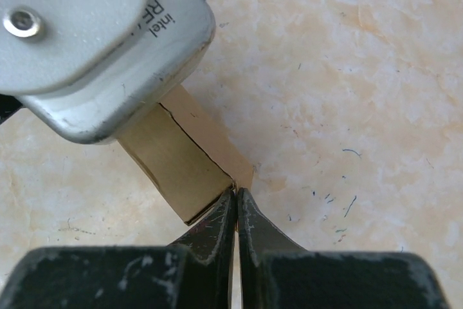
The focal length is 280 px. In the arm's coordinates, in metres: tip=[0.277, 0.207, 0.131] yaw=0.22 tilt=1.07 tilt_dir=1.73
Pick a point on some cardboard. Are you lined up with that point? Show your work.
Cardboard: at (188, 158)
Where the gripper would land if lowered straight down: (225, 202)
Gap right in the picture ~ -0.027 m
Gap up in the picture ~ 0.022 m
Picture right, in the arm's axes = (cos(yaw), sin(yaw)) = (cos(0.22), sin(0.22)) = (0.976, 0.218)
Picture up, in the arm's axes = (-sin(yaw), cos(yaw)) = (-0.218, 0.976)
Move = gap right * picture right + gap up * picture up = -0.027 * (0.976, 0.218) + 0.022 * (-0.218, 0.976) = (-0.031, 0.016) m
Goal = tip + move = (0.277, 0.207) + (-0.031, 0.016) = (0.246, 0.223) m
Length of the move = sqrt((-0.031)**2 + 0.016**2) = 0.035 m
Lined up (within 0.02 m)? 0.035 >= 0.02, so no
